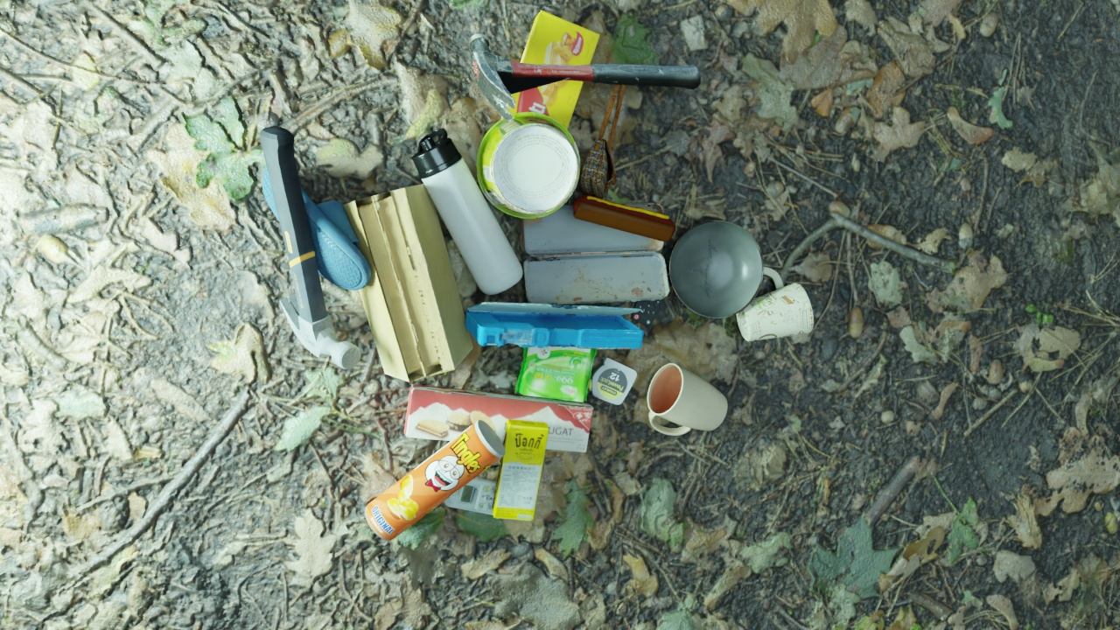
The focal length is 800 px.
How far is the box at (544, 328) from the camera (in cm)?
114.6
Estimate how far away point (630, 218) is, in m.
1.136
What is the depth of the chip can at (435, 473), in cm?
114.4
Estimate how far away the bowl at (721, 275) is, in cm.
122.4
